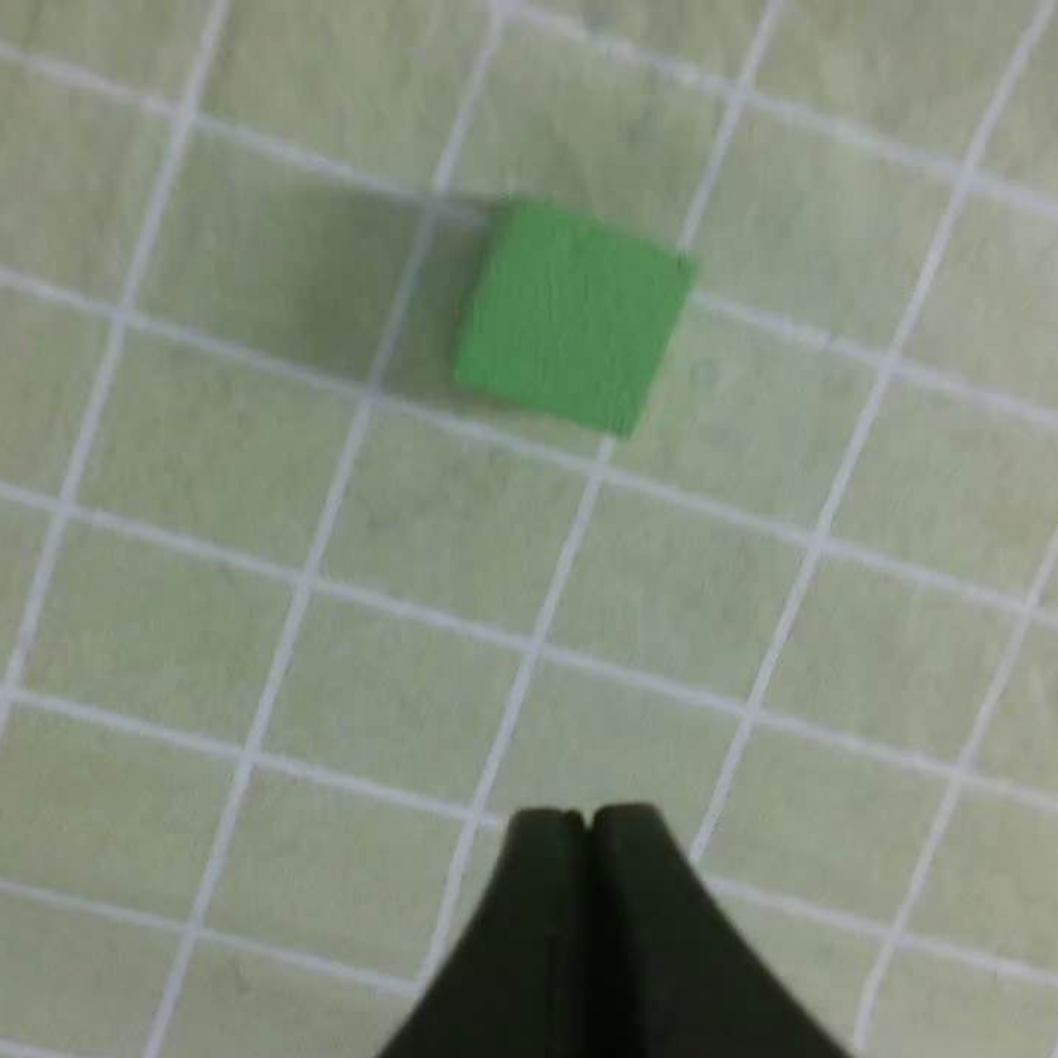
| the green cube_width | 3.4 cm |
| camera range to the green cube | 22.7 cm |
